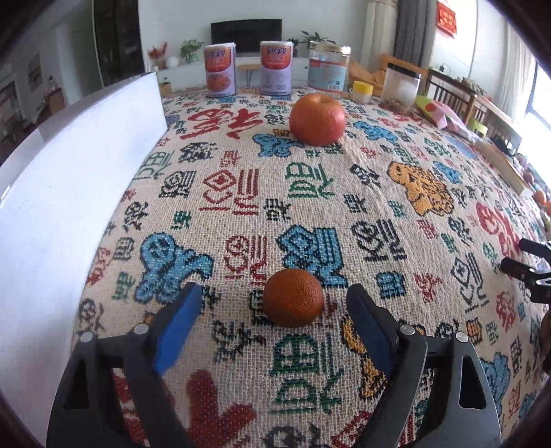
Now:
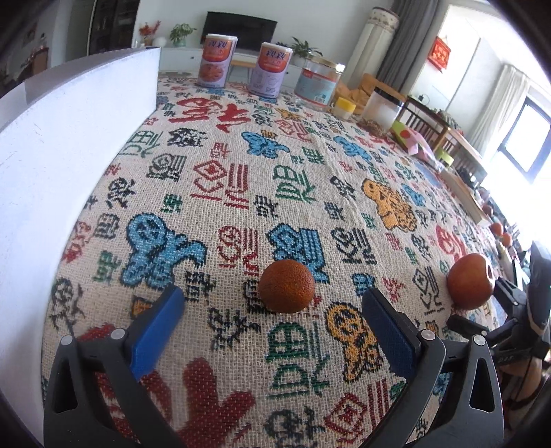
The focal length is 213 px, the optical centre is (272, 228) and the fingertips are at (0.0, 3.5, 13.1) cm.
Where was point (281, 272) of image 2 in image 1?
[283, 281]
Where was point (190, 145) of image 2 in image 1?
[200, 159]
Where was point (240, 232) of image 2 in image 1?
[248, 240]
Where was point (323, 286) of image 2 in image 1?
[340, 291]
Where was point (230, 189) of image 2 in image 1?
[239, 197]
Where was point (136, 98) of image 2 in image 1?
[142, 123]
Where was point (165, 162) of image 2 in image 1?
[176, 180]
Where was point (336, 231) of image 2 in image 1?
[358, 226]
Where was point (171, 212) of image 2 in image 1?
[180, 228]
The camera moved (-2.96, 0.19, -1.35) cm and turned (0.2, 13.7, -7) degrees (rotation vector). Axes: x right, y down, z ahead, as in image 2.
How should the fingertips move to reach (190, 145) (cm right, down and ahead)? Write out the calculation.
In image 1: (200, 159)
Lens distortion: too large to triangulate
Depth: about 20.7 cm
Right of the camera: about -9.0 cm
Down from the camera: about -9.0 cm
From the fingertips = (right, down, depth) - fingertips = (-9.0, -9.0, 20.7) - (0.0, 3.5, 13.1) = (-9.0, -12.5, 7.6) cm
If I closed now, would that point be between the fingertips? no
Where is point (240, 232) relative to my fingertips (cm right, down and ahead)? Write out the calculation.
In image 1: (248, 240)
Lens distortion: small
With the camera's turn undone = (248, 240) rotated by (-0.2, -13.7, 7) degrees = (193, 235)
Shift in x = 193 - 240 = -47 px
Pixels from centre = 193 - 272 = -79 px
Depth = (focal length * move right - pixels from centre * move ahead) / shift = (213 * (-2.96) - (-79) * (-1.35)) / (-47) = (-630.48 - 106.65) / (-47) = -737.13 / (-47) = 15.7 cm
Right of the camera = (x - centre x) * depth / focal length = (240 - 272) * 15.7 / 213 = -2.4 cm
Down from the camera = (y - centre y) * depth / focal length = (232 - 228) * 15.7 / 213 = 0.3 cm
From the fingertips = (right, down, depth) - fingertips = (-2.4, 0.3, 15.7) - (0.0, 3.5, 13.1) = (-2.4, -3.2, 2.6) cm
If I closed now, would that point be between the fingertips? no
